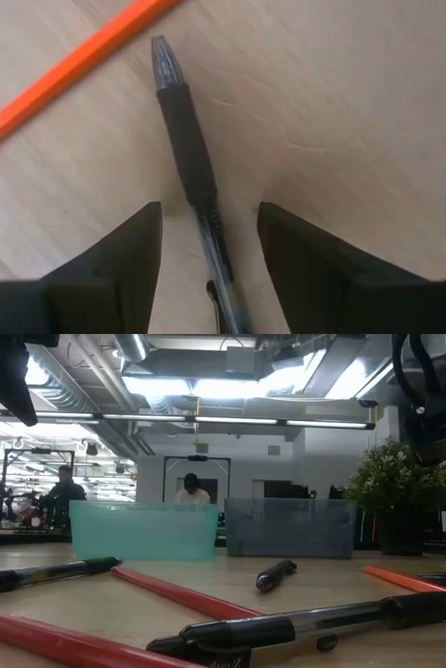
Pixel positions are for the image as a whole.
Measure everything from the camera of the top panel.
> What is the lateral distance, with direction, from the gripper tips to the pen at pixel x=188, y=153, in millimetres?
11 millimetres left.
